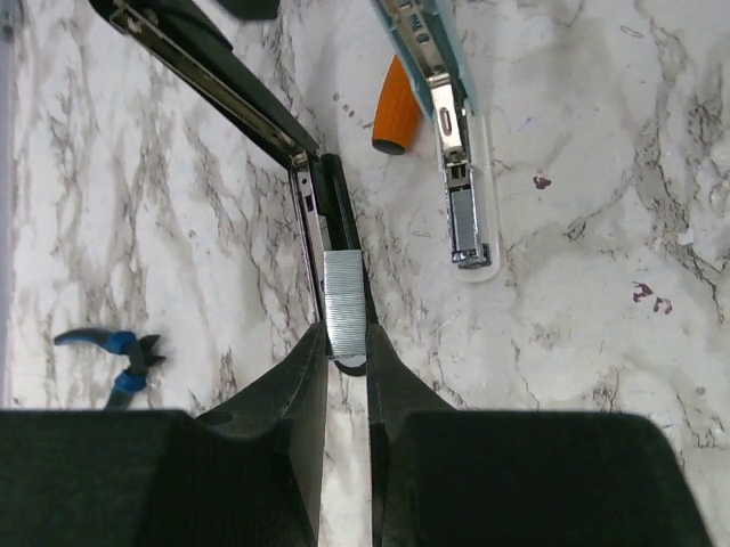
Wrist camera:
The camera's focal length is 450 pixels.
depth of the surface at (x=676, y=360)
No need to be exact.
9in, roughly.
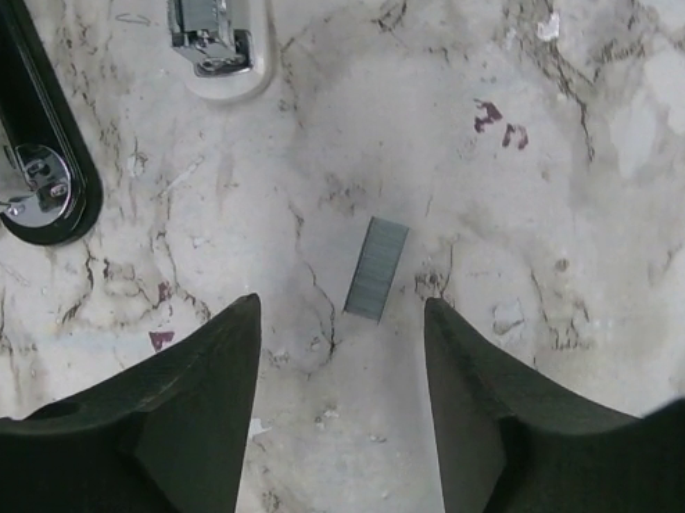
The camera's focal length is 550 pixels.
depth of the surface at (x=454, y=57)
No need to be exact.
7in, roughly.
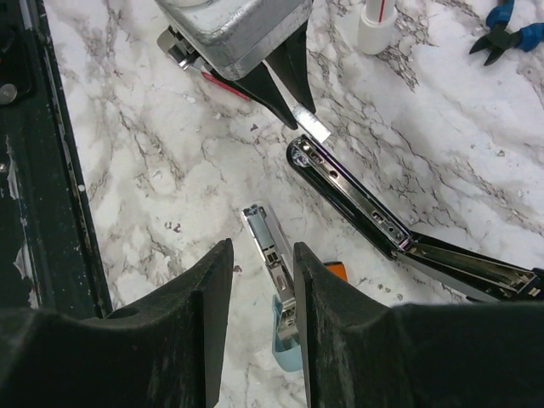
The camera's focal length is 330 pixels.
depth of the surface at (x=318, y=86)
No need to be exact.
14in, roughly.
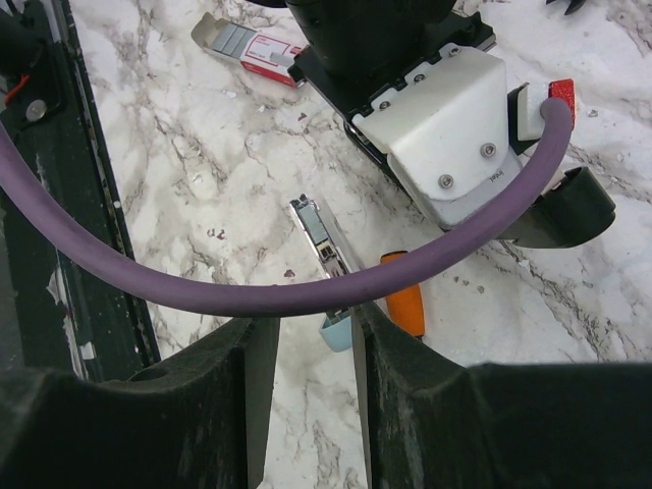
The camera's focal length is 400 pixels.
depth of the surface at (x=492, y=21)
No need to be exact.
14in, roughly.
